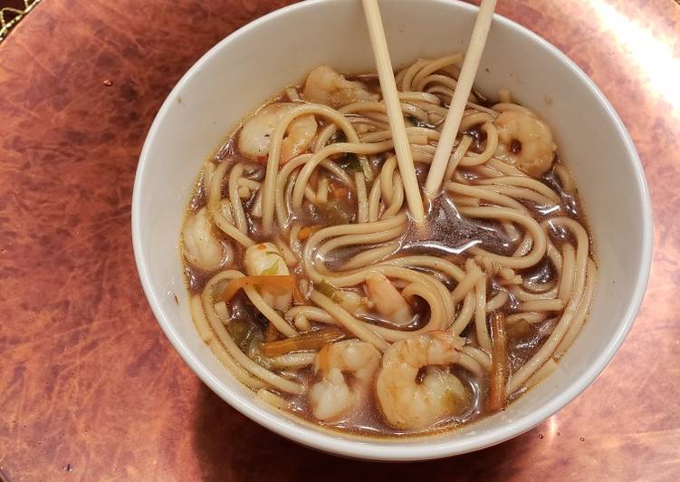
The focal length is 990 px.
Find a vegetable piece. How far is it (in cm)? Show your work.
Location: (498, 361)
Edges: (497, 409), (499, 313)
Size in the image = sqrt((499 - 497)^2 + (409 - 313)^2) = 96 px
Physical size: about 3.0 cm
Distance = focal length * physical size / size in the image = 990 * 3.0 / 96 = 30.9 cm
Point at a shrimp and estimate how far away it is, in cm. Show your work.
Location: (431, 385)
Edges: (400, 428), (443, 332)
Size in the image = sqrt((443 - 400)^2 + (428 - 332)^2) = 105 px
Physical size: about 3.1 cm
Distance = focal length * physical size / size in the image = 990 * 3.1 / 105 = 29.2 cm
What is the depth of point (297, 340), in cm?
31.1
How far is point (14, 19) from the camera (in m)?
0.384
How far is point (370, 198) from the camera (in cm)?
33.4
